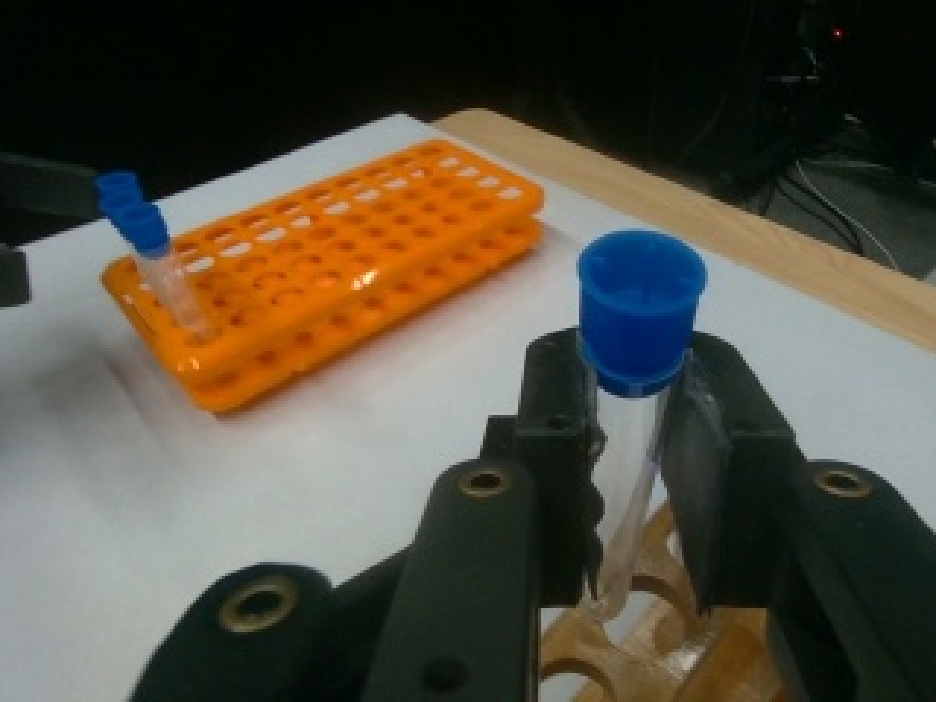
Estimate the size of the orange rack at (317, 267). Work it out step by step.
Actual size: about 23.8 cm
Opposite edges: (151, 344), (535, 187)
Size in the image = sqrt((535 - 151)^2 + (344 - 187)^2) = 415 px
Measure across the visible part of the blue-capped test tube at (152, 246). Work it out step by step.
Actual size: about 8.7 cm
Opposite edges: (107, 174), (210, 337)
Size in the image = sqrt((210 - 107)^2 + (337 - 174)^2) = 193 px
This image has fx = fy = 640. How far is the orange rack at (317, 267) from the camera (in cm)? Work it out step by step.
Distance = focal length * actual size / size in the image = 640 * 23.8 / 415 = 36.7 cm
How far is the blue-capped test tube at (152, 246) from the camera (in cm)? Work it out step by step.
Distance = focal length * actual size / size in the image = 640 * 8.7 / 193 = 28.8 cm
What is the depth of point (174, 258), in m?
0.280
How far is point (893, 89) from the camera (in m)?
1.640
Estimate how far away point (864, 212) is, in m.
1.712
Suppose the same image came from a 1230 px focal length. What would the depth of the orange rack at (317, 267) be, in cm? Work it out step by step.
Distance = focal length * actual size / size in the image = 1230 * 23.8 / 415 = 70.5 cm
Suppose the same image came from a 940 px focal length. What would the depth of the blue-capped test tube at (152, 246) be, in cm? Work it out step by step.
Distance = focal length * actual size / size in the image = 940 * 8.7 / 193 = 42.4 cm
